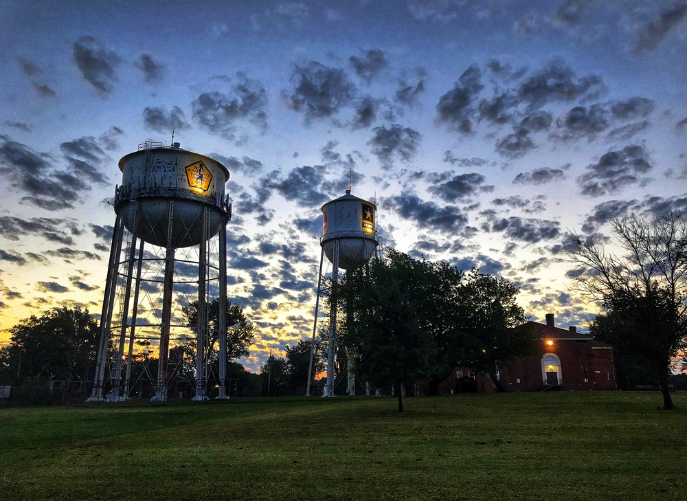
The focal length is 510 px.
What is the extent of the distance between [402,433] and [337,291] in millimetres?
33751

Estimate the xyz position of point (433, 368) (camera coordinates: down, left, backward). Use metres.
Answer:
(5.25, -3.98, -22.88)

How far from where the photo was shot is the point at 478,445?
11992 millimetres

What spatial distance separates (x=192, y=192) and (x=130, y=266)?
275 inches

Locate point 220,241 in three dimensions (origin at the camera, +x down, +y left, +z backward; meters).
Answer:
(-0.73, 9.97, -41.84)

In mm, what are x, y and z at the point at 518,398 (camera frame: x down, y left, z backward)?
(9512, -11208, -33000)

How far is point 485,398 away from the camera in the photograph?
110 feet

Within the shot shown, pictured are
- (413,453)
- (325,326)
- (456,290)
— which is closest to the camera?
(413,453)

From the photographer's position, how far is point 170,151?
38938 mm

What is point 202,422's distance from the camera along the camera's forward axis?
2034 centimetres

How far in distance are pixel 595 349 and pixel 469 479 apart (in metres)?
66.5

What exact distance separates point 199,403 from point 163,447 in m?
24.6

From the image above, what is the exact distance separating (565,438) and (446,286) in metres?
33.0

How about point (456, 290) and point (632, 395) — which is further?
point (456, 290)

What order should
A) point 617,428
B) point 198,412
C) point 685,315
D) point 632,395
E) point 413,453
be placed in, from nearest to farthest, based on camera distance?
1. point 413,453
2. point 617,428
3. point 685,315
4. point 198,412
5. point 632,395

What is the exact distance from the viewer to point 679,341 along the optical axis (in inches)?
918

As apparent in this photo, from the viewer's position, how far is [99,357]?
38875mm

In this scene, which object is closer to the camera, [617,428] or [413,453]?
[413,453]

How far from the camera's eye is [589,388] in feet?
211

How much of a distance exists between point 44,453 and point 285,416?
12.0 m

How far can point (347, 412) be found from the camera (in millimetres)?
23719

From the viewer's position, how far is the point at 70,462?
10.5m

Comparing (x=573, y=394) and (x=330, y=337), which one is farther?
(x=330, y=337)
